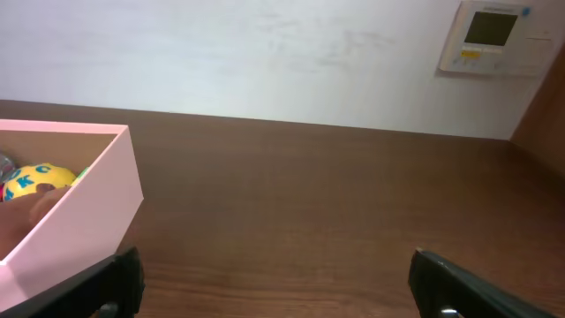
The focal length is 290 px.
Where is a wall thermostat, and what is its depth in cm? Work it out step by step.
Location: (485, 43)
Endpoints: (449, 34), (525, 42)
Apparent size = sqrt((525 - 449)**2 + (42 - 34)**2) = 76 px
Actual size ~ 14.4 cm
Distance from the camera = focal length * actual size / apparent size = 290 * 14.4 / 76 = 54.9 cm
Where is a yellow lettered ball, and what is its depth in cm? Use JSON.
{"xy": [30, 176], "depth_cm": 28.3}
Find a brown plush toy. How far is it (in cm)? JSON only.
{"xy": [24, 210], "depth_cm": 22.7}
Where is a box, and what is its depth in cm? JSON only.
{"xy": [75, 238], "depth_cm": 22.3}
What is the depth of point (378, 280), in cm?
29.2
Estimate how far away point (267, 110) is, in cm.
61.5
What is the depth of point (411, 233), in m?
0.357
